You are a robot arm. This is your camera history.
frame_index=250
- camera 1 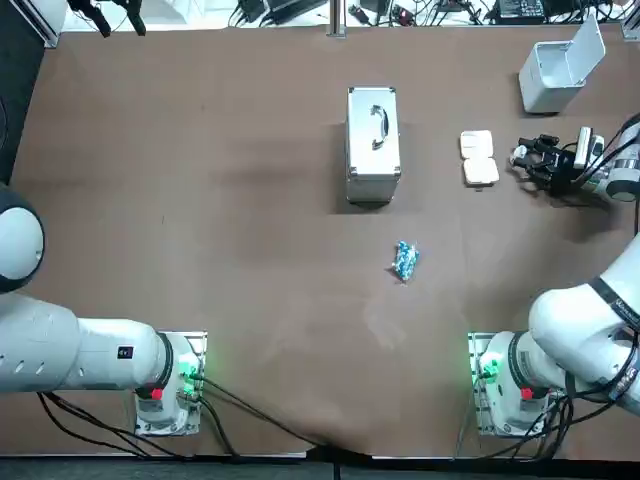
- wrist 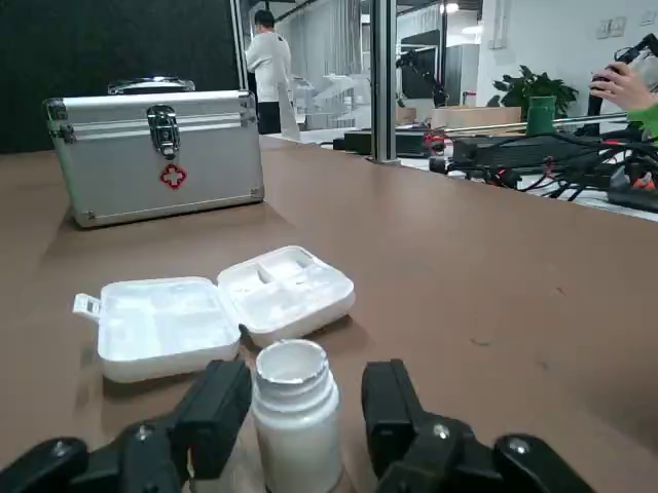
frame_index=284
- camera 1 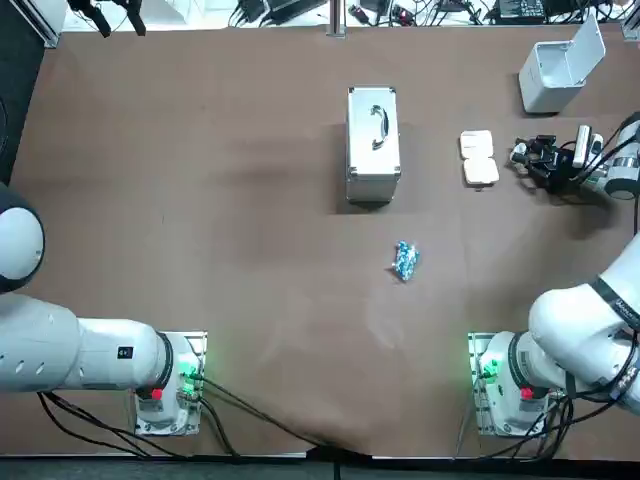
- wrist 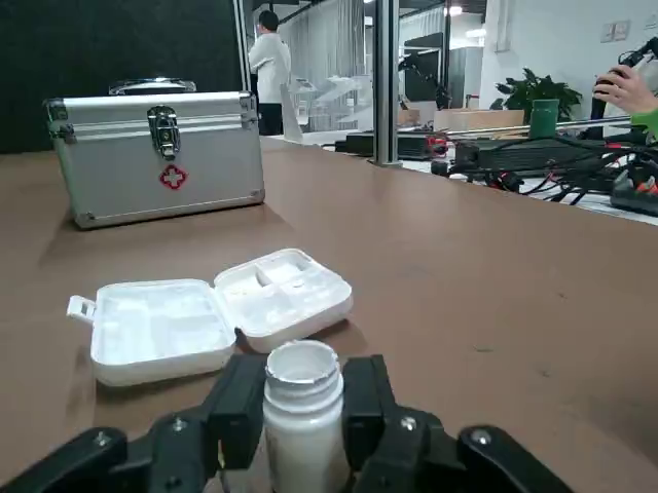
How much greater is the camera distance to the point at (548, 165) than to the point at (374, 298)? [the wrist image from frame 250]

Roughly 29.4 centimetres.

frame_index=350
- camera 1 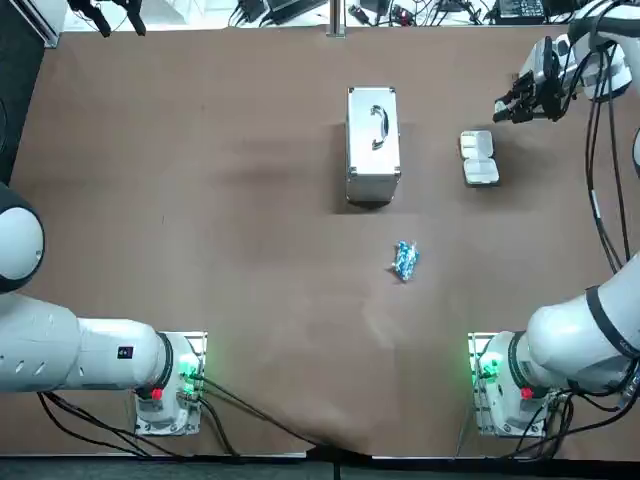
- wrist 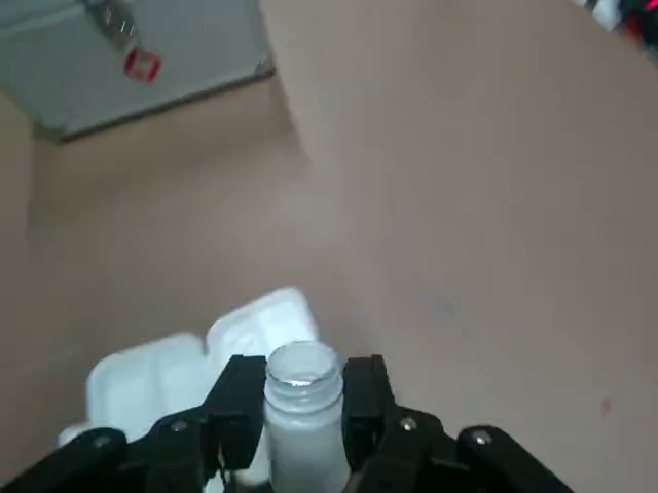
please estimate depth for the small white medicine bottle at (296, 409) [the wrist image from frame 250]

It's roughly 13.6 centimetres from the lens.

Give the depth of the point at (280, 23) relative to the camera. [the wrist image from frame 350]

I'd say 47.8 centimetres.

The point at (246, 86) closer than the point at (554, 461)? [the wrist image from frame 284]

No.

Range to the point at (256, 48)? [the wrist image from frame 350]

It's about 39.8 centimetres away.

